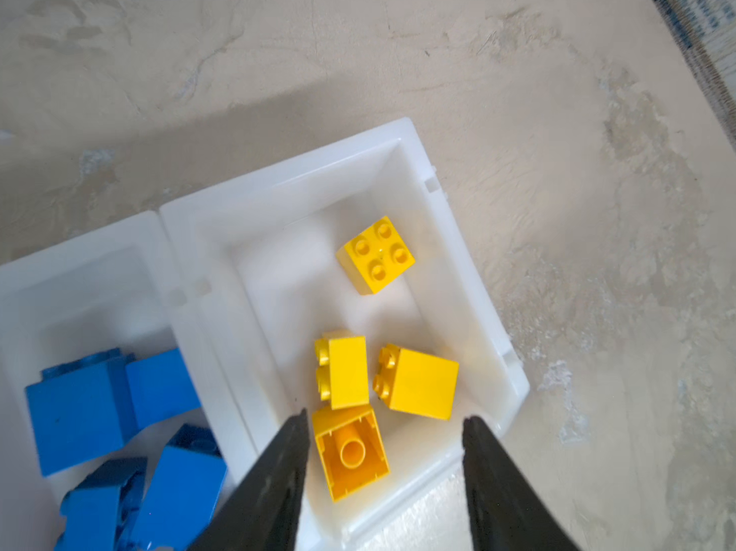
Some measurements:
If a card slides sideways across the lens and the blue brick at 161,386 is still visible after the small yellow lego at 345,430 is hidden, which side did the card come from, right or left?
=> right
If the small yellow lego at 345,430's image x-coordinate (increasing rightward) were mistakenly reported using the blue brick at 161,386's, would the value be too large or too small?
=> too small
